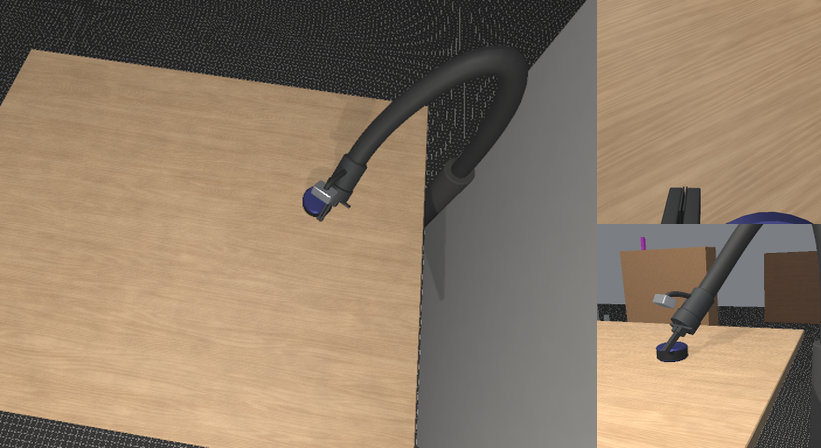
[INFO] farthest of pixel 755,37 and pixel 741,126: pixel 755,37
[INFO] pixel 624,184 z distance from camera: 14.2 cm
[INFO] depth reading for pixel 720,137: 15.7 cm
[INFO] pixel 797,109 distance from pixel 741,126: 4.4 cm
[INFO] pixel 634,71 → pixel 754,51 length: 10.3 cm
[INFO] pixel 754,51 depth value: 19.4 cm
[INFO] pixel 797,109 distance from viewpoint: 16.7 cm
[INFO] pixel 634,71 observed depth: 18.4 cm
